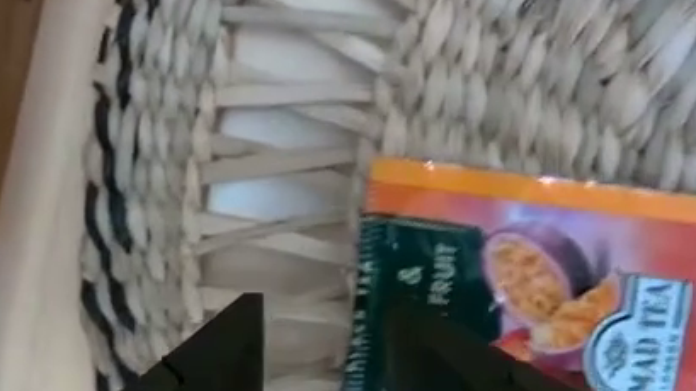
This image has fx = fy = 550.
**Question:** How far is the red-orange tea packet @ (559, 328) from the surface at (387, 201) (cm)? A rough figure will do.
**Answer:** 4

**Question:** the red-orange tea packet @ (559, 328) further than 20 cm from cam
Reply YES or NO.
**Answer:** NO.

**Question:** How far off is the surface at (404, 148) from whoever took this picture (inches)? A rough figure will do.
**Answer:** 5

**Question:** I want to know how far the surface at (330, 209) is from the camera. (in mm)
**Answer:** 121

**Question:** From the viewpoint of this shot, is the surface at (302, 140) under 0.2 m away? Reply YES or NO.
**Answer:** YES.

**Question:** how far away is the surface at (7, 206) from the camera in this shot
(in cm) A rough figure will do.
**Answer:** 12

